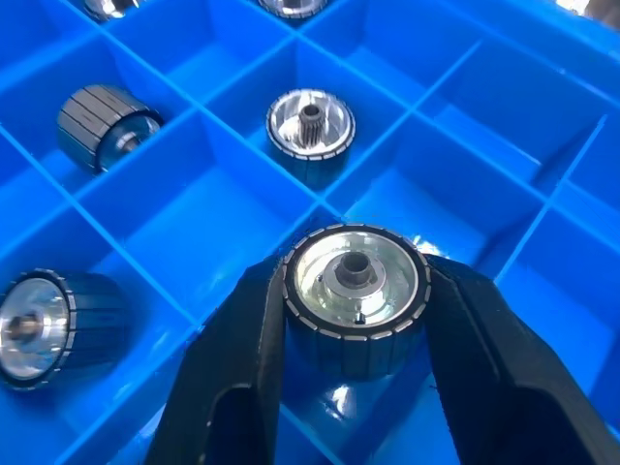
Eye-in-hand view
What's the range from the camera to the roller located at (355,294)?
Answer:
Around 85 millimeters.
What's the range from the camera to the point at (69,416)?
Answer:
Around 116 millimeters.
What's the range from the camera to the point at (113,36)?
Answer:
Around 151 millimeters.
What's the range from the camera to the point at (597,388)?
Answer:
Around 124 millimeters.
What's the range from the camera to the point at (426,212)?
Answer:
Around 152 millimeters.
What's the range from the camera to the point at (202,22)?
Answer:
Around 177 millimeters.
